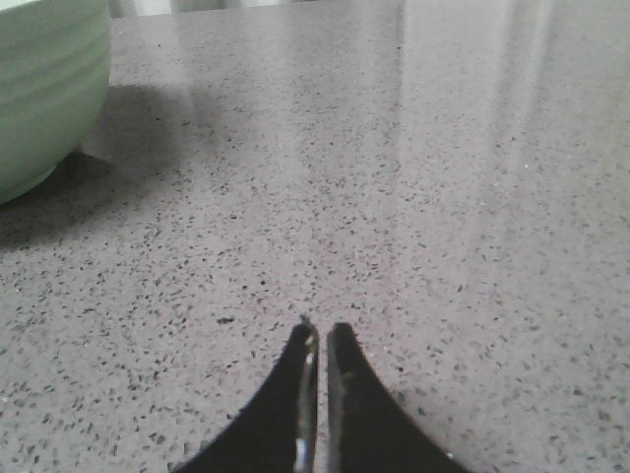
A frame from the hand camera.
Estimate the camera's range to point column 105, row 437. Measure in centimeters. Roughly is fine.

Somewhere near 14 cm.

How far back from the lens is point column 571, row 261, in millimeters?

I'd say 191 mm.

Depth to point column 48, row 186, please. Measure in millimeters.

Looks like 263 mm.

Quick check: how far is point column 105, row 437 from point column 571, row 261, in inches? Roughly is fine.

About 7 in apart.

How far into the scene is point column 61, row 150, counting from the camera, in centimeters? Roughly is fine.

Roughly 24 cm.

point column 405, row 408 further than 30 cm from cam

no

